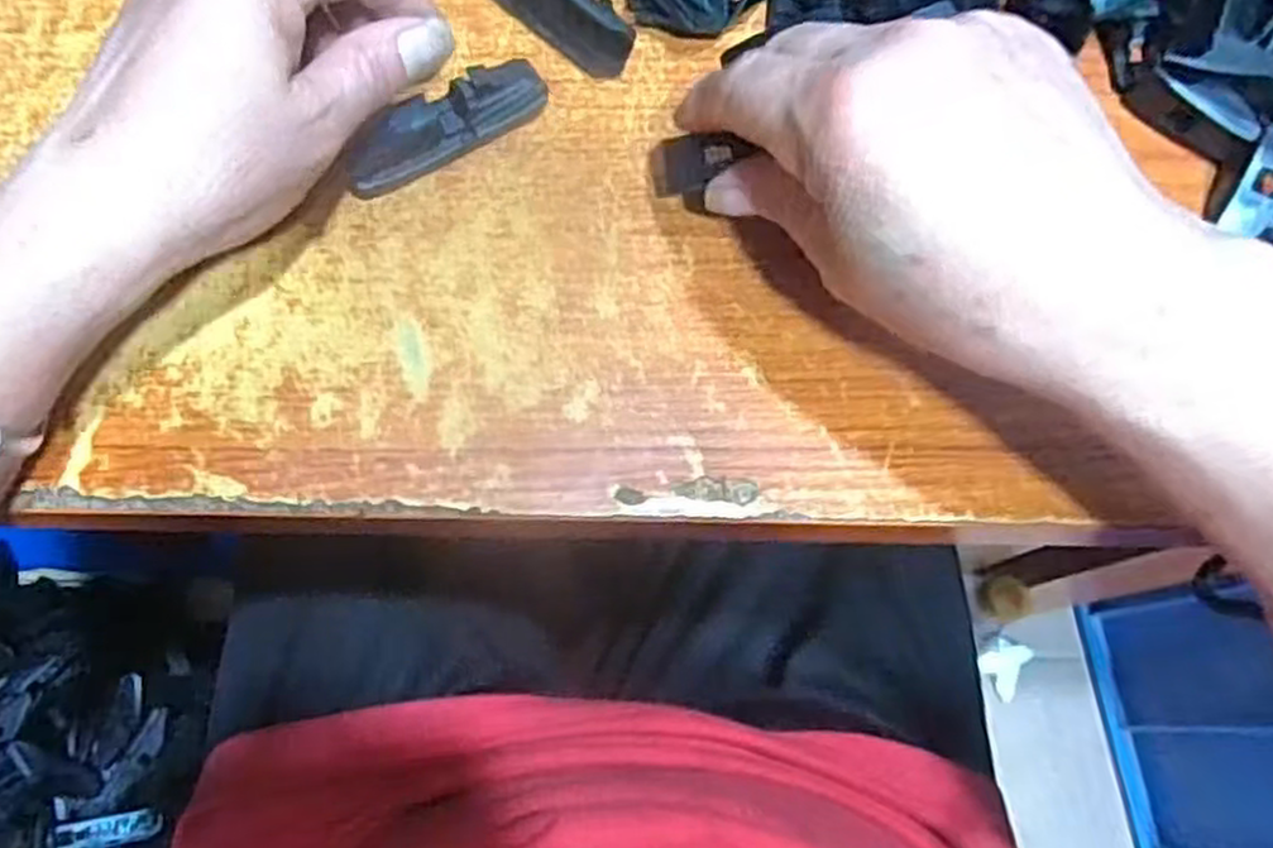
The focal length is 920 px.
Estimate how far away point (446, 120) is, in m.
0.300
